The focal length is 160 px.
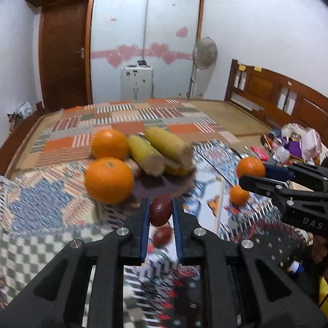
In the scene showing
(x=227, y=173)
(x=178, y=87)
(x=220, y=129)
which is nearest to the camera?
(x=227, y=173)

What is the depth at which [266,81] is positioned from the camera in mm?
1034

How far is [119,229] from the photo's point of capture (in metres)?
0.080

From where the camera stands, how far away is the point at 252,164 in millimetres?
160

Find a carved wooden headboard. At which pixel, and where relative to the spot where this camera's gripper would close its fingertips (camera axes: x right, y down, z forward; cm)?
[280,101], offset (103.0, -58.1, 86.3)

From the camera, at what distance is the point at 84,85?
82.01 inches

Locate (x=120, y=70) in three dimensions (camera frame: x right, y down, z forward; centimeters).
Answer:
(-57.2, -121.7, 170.6)

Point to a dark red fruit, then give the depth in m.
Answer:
(161, 210), 0.113 m

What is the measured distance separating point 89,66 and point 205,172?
1980mm

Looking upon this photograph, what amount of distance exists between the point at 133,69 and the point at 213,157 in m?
1.577

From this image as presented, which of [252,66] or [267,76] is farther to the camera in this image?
[252,66]

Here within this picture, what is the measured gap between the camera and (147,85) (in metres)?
1.597

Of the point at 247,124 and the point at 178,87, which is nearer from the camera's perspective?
the point at 247,124

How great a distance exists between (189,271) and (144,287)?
0.177 ft

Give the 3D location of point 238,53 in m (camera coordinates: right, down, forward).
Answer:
(0.816, -1.201, 1.235)

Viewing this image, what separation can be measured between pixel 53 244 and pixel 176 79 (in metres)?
2.333

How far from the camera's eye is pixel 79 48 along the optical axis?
1.669 m

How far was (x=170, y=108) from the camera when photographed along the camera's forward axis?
1146mm

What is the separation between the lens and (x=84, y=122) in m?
0.862
